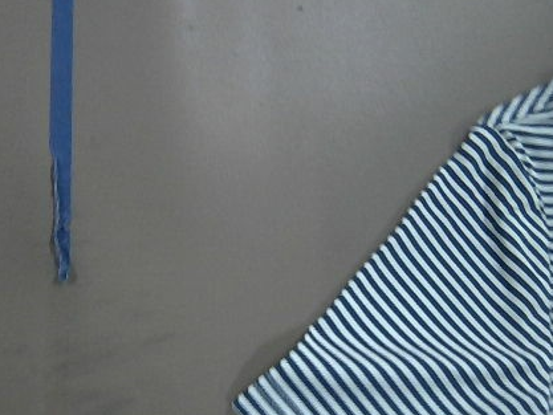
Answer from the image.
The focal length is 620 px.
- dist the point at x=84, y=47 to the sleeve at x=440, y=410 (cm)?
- Roughly 26.2 cm.
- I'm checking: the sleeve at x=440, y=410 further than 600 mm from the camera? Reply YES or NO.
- NO
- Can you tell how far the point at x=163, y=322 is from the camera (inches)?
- Around 11.5 in.
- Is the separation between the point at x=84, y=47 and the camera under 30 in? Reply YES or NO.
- YES
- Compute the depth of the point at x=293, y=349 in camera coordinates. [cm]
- Its depth is about 30.8 cm.
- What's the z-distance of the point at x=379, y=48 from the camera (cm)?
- Estimated at 35.8 cm.
